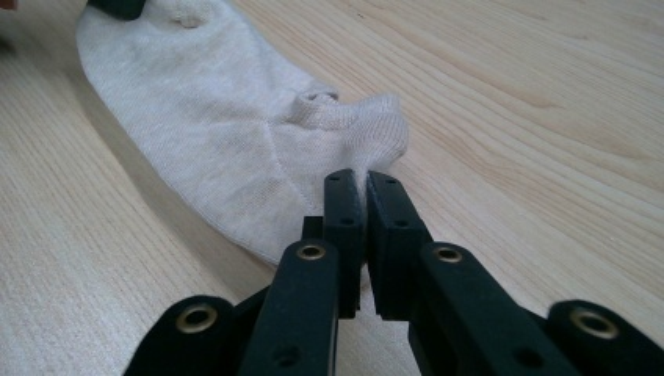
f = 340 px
Question: Say whether the sock near (227, 133) is located less than 6 cm from the camera that shot this. Yes or no?
Answer: No

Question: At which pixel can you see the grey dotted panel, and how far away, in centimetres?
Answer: Can't see any grey dotted panel

Question: Is the point at (589, 296) in front of the point at (440, 93), as seen from the camera? Yes or no?
Answer: Yes

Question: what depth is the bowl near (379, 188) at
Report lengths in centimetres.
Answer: Not in frame

